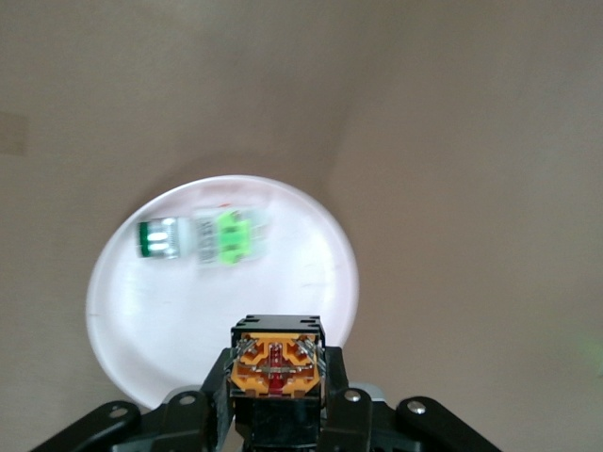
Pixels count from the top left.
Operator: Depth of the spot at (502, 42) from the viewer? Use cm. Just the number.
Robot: 30.1
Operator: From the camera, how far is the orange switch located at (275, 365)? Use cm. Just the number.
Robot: 13.3
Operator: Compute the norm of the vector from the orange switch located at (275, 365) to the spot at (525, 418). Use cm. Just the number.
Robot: 42.4
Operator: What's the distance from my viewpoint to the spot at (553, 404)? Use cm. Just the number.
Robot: 42.9
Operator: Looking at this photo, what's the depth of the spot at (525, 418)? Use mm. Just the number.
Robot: 418
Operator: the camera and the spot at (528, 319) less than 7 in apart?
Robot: No
